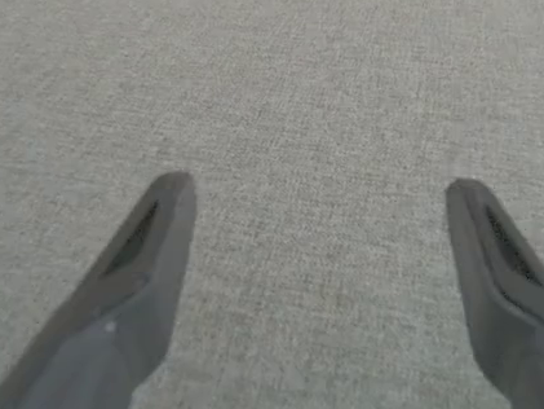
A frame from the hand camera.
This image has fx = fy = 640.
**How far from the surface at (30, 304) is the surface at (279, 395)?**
~5.7 cm

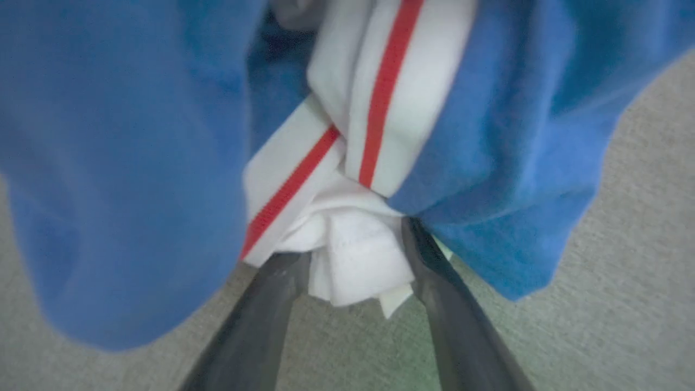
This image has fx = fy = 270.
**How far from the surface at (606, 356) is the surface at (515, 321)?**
~3.2 cm

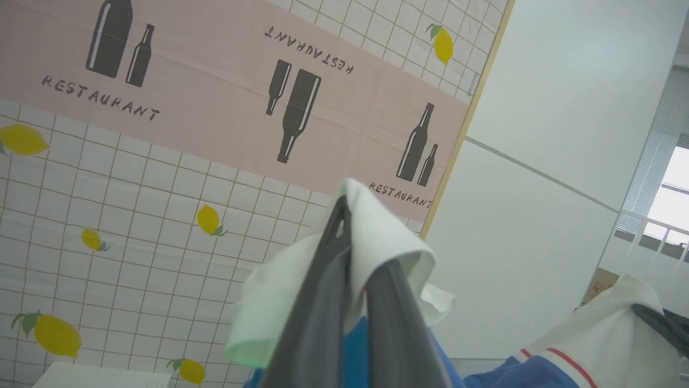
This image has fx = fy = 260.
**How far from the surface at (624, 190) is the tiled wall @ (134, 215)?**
~182.4 cm

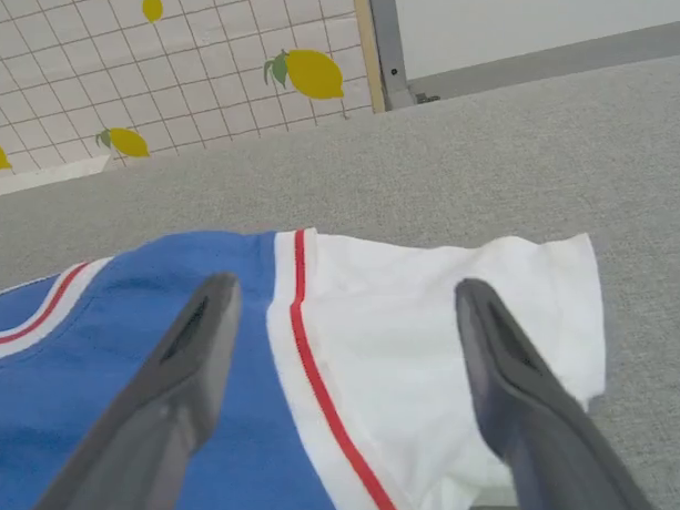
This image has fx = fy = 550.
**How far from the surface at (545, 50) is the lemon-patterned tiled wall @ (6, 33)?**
~90.7 cm

